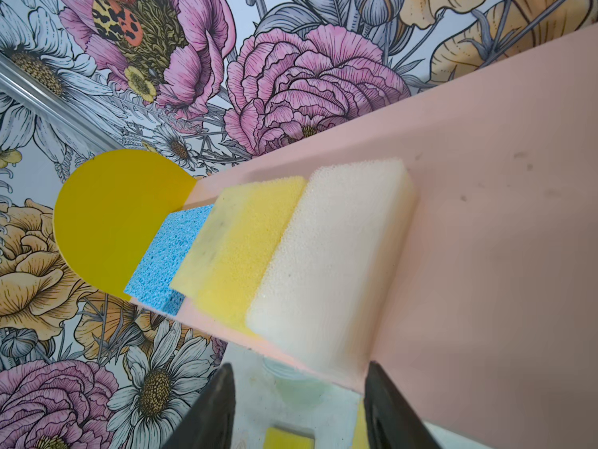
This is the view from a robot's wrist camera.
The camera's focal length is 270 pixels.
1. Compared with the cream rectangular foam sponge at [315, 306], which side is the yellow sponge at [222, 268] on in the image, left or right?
Left.
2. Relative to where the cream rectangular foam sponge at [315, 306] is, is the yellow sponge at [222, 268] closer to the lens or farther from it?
Farther.
